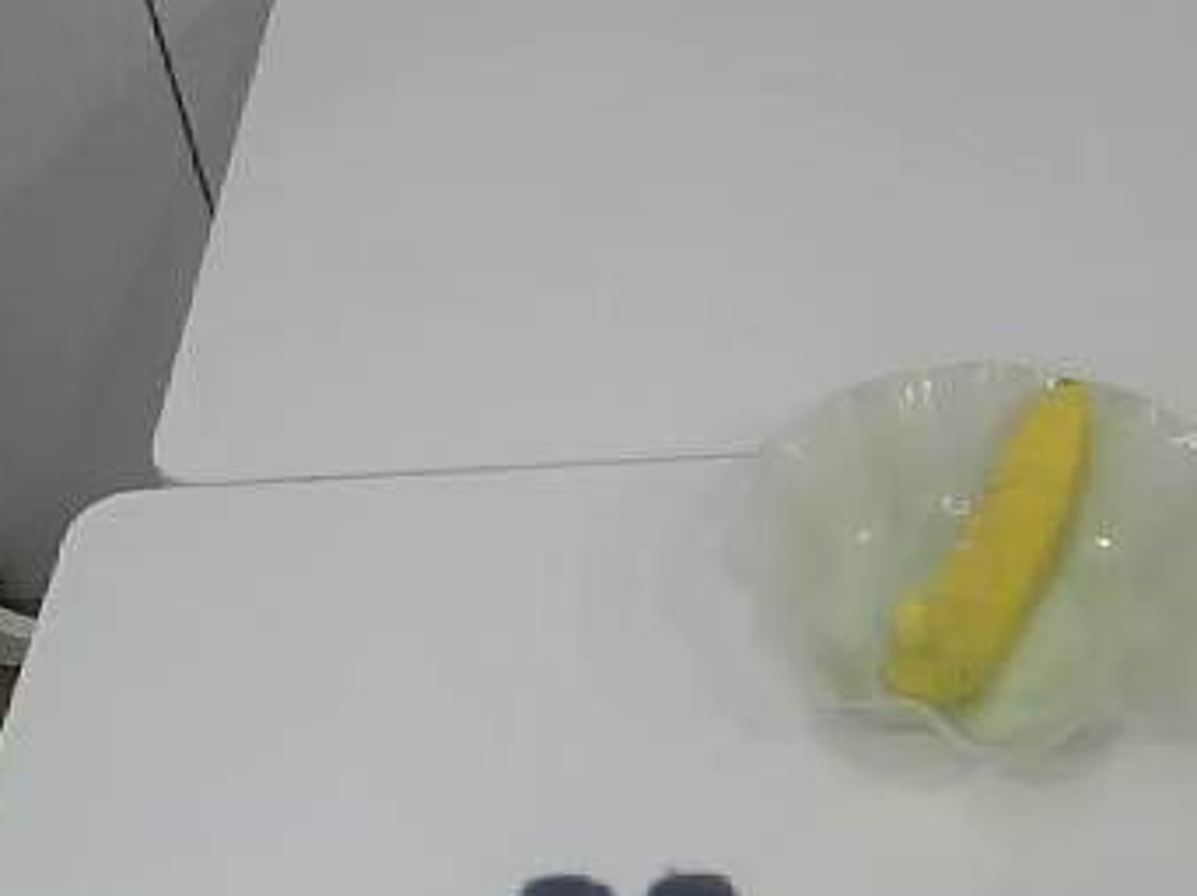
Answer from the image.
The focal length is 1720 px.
Give me the width of the yellow banana, please.
Answer: About 3.9 centimetres.
What is the distance between the yellow banana near 960,621 and the plate near 1156,624, measured point to point?
Answer: Looks like 10.0 centimetres.
At what distance from the camera does the yellow banana appear?
Answer: Approximately 67.1 centimetres.
I want to know how far the plate is from the camera.
Answer: I'd estimate 71.4 centimetres.
